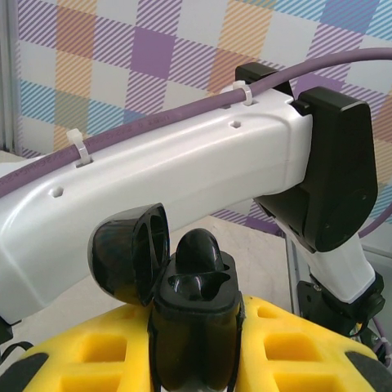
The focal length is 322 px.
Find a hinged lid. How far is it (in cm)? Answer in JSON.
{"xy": [131, 255], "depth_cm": 6.6}
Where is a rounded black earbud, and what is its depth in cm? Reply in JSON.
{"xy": [199, 243], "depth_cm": 8.9}
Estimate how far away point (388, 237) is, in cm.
75.8
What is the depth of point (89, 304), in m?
0.45
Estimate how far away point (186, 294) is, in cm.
7.6
